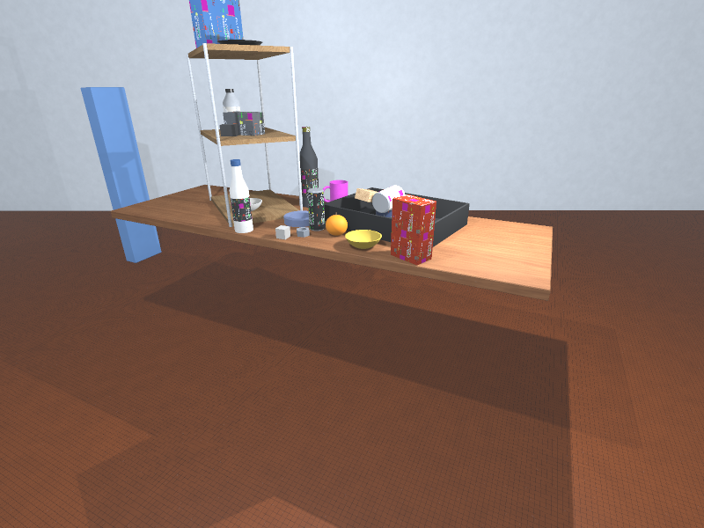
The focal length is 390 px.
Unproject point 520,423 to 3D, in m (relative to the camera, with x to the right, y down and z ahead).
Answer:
(0.578, 0.548, 1.339)

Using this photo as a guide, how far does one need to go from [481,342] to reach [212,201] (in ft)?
4.363

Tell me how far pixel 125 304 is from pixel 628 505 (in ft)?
7.476

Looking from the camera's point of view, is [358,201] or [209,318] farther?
[209,318]

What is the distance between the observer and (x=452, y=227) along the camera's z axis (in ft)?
4.098

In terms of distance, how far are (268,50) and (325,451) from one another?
4.150ft

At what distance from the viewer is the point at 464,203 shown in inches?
52.19

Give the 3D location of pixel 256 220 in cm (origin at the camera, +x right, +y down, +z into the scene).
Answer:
(-33.8, -15.4, 138.1)

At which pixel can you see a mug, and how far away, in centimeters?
[337, 189], 151.2 centimeters

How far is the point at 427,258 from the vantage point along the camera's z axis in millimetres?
1064

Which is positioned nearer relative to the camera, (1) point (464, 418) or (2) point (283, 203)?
(1) point (464, 418)

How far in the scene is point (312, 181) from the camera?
1517 millimetres

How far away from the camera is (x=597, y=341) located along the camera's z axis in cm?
176.8

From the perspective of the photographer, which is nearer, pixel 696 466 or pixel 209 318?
pixel 696 466

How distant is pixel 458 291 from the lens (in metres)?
2.202

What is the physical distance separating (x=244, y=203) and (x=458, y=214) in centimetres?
69.2

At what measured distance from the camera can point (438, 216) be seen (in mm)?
1400

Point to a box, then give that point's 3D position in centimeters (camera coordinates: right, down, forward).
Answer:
(246,122), at (-36.2, -48.6, 134.3)

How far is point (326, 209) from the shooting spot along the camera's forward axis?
1.316 metres

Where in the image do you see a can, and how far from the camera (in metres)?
[385,198], 1.319 metres
